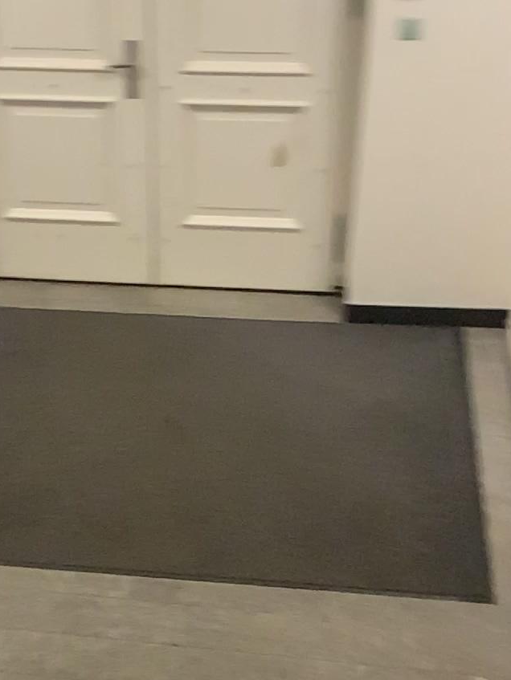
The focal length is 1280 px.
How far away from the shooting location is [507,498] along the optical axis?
15.2 feet

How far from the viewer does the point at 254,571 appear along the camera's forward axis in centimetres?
418

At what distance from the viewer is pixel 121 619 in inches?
156

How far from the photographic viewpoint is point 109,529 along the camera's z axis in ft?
14.4

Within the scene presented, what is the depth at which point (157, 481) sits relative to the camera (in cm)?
468
